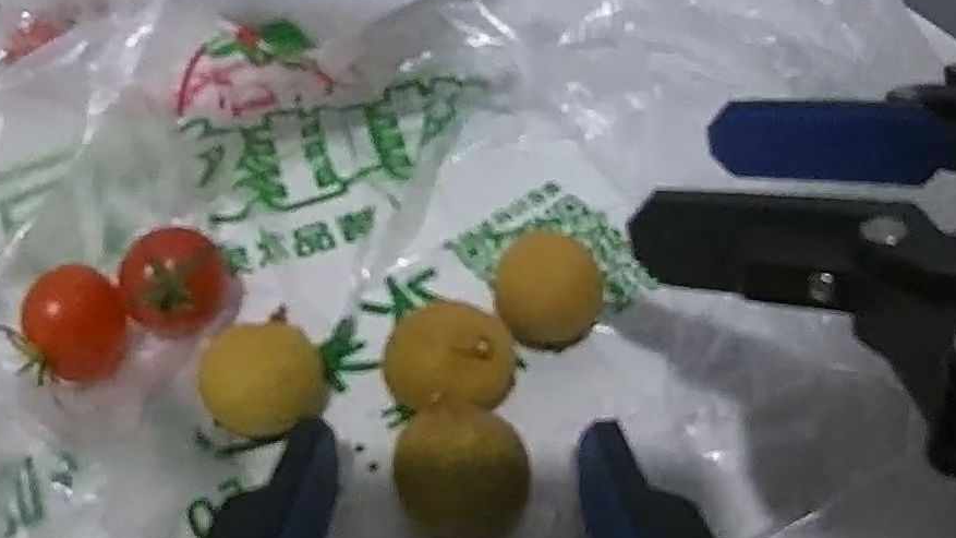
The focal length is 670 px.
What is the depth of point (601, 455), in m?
0.104
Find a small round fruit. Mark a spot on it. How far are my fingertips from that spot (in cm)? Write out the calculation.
Where the fingertips would meet: at (450, 446), depth: about 13.1 cm
Small round fruit: at (551, 278), depth: about 14.2 cm
Ahead = object depth - fingertip depth = 14.2 - 13.1 = 1.1 cm
Right of the fingertips: about 2.2 cm
Down from the fingertips: about -3.3 cm
Total distance = sqrt(ahead^2 + right^2 + down^2) = sqrt(1.1^2 + 2.2^2 + (-3.3)^2) = 4.1 cm
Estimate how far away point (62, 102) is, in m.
0.145
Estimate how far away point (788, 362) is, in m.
0.146
